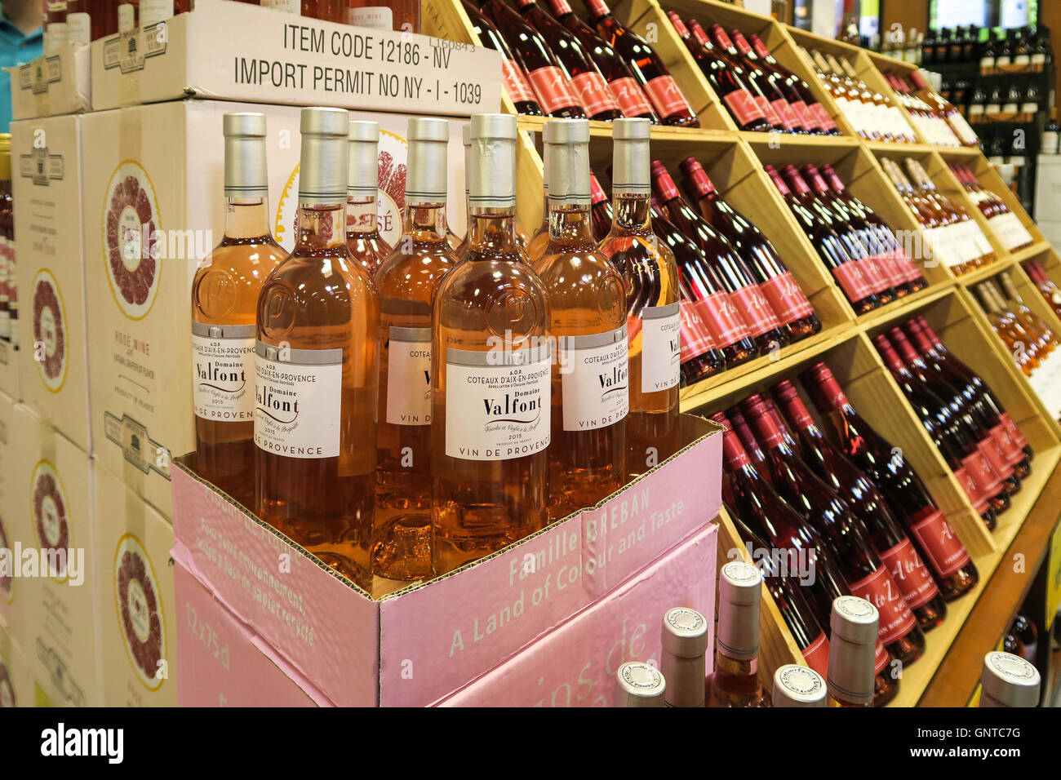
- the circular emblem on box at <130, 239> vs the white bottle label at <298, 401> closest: white bottle label
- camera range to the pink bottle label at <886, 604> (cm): 129.5
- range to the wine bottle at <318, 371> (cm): 70.8
